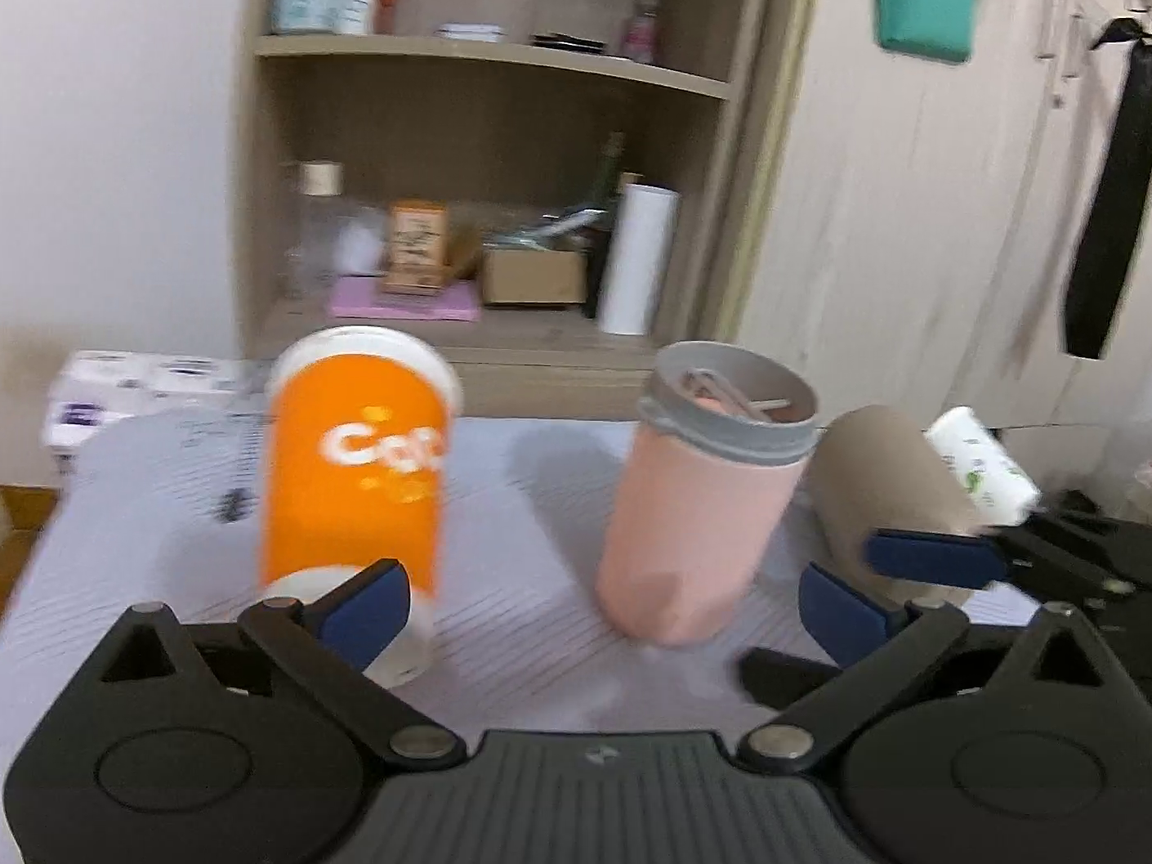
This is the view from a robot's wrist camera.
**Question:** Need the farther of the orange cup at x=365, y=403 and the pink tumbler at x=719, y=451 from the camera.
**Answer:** orange cup

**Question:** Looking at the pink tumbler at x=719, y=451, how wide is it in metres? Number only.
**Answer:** 0.056

